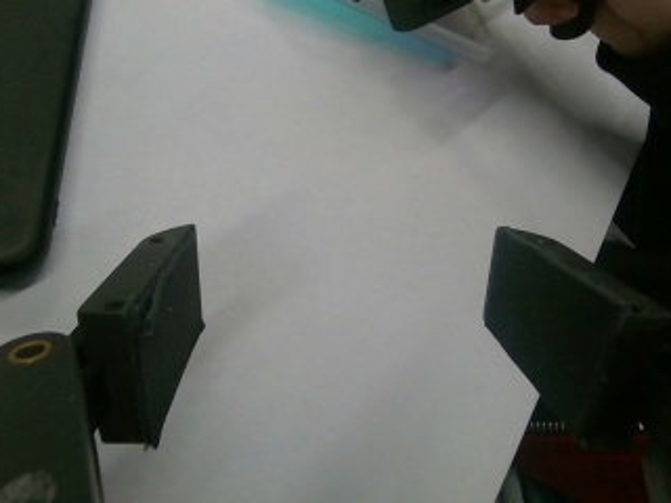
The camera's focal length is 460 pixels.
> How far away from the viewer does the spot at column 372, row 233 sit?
About 19.5 cm from the camera.
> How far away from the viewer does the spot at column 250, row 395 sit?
About 14.1 cm from the camera.
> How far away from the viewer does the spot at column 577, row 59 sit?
About 39.0 cm from the camera.
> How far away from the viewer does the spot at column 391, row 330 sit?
About 17.9 cm from the camera.
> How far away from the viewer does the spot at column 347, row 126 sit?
About 21.6 cm from the camera.
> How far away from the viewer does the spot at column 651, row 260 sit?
About 30.4 cm from the camera.
